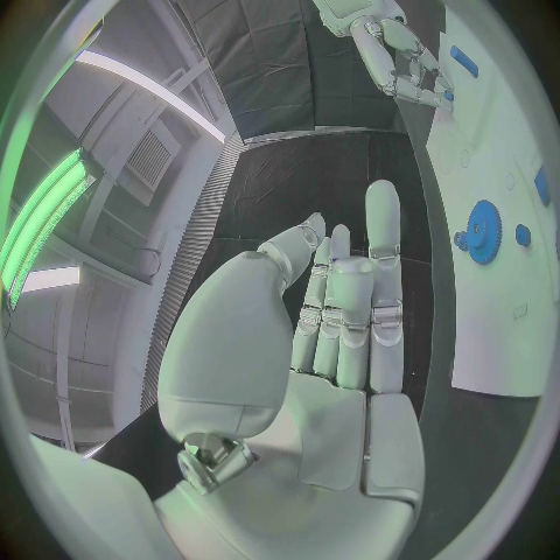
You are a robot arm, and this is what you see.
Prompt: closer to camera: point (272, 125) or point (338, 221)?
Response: point (338, 221)

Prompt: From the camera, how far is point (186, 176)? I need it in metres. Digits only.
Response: 1.547

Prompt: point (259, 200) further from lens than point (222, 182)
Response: nope

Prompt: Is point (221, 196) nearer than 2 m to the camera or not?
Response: yep

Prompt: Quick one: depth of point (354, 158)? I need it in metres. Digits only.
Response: 0.798

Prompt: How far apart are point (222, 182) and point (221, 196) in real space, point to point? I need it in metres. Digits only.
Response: 0.151

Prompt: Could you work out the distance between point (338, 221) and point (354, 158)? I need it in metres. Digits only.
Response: 0.395

